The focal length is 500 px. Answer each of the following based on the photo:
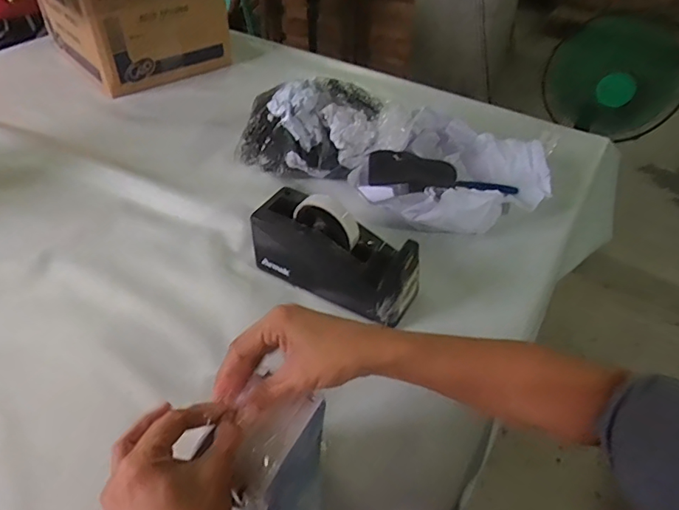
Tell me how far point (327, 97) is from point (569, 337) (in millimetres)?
1124

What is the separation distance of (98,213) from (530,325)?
24.19 inches

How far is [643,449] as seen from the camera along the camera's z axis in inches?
13.08

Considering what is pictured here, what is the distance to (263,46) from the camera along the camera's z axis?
1110mm

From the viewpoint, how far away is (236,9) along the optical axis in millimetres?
2463

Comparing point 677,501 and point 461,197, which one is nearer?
point 677,501

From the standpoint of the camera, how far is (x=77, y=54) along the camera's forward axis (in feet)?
3.212

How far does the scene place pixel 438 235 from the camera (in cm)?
68.9

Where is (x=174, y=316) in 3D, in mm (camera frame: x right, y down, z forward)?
(-197, 74, 594)

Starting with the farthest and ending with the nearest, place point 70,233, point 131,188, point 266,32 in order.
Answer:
point 266,32 > point 131,188 > point 70,233

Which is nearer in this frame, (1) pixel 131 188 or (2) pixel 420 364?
(2) pixel 420 364

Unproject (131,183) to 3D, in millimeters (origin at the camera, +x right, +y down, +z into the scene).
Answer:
(-315, -108, 753)

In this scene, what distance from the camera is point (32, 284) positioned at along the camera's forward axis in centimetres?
61.4

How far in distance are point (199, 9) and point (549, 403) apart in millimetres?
929

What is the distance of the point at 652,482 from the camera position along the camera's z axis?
0.323m

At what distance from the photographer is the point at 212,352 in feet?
1.829

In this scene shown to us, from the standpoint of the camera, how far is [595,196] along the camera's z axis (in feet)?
2.793

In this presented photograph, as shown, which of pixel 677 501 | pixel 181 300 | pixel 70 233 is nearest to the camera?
pixel 677 501

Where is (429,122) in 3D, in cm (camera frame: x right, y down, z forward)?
(13.8, -20.5, 76.7)

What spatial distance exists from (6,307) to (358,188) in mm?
454

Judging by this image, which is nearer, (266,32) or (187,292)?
(187,292)

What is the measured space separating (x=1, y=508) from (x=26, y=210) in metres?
0.418

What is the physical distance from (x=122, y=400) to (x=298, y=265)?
24.0cm
